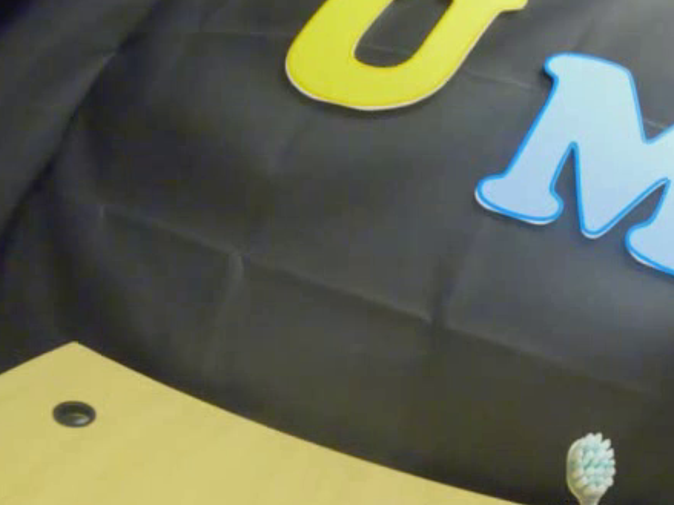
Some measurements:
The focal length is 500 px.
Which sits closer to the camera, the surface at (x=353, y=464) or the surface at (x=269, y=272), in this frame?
surface at (x=353, y=464)
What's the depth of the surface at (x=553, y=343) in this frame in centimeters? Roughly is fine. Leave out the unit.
64
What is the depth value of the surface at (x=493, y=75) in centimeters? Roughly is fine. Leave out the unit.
71
